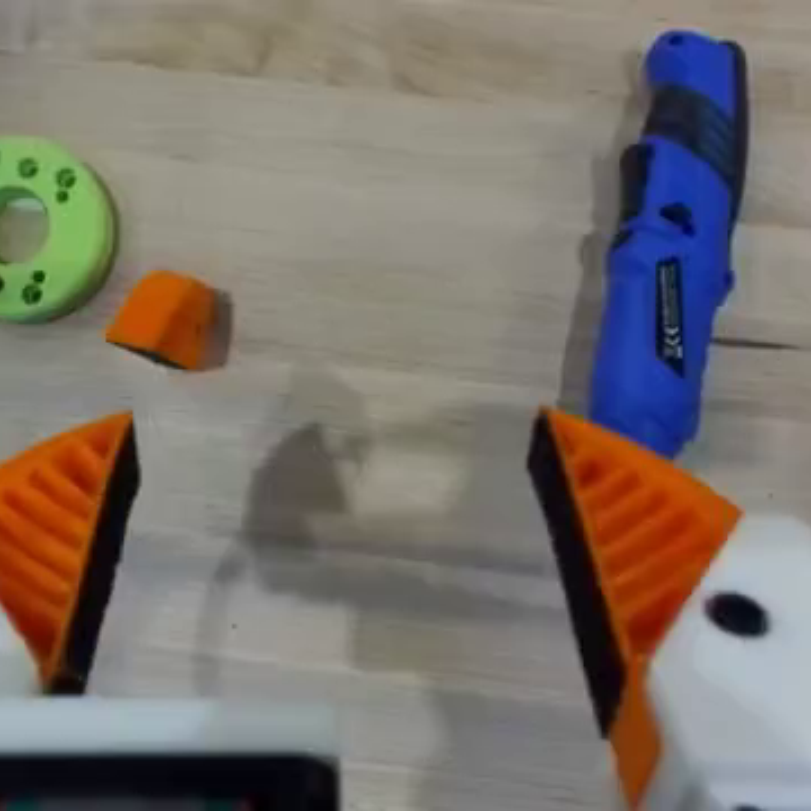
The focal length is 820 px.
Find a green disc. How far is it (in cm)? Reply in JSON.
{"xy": [21, 219], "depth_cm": 40.8}
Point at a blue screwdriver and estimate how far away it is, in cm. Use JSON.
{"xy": [674, 248], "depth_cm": 35.4}
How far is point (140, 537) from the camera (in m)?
0.397
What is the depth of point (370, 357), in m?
0.398
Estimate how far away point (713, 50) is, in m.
0.365
